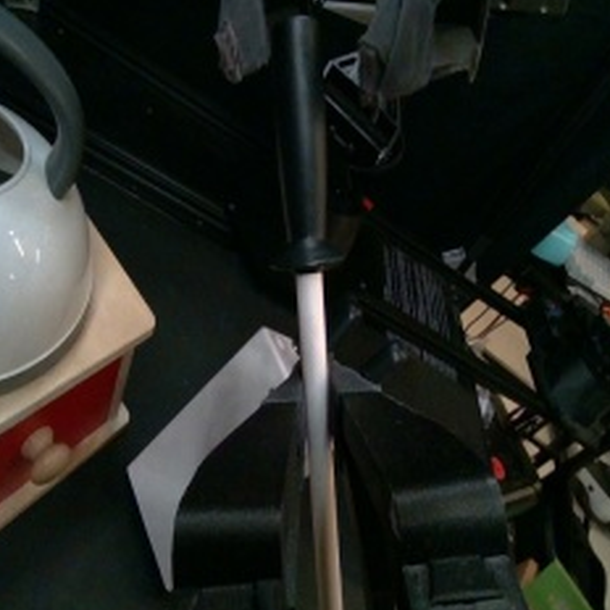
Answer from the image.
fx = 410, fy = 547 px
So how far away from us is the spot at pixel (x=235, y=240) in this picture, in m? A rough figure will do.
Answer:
The depth is 0.53 meters.
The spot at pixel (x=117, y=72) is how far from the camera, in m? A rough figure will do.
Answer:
0.55 meters, roughly.
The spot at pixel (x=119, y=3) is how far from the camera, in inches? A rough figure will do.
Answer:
Its depth is about 21 inches.
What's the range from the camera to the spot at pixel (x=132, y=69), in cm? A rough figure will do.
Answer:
Around 55 centimeters.
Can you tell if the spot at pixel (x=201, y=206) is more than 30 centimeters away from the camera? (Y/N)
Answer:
Y
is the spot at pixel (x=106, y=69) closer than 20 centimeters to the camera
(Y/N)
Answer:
N
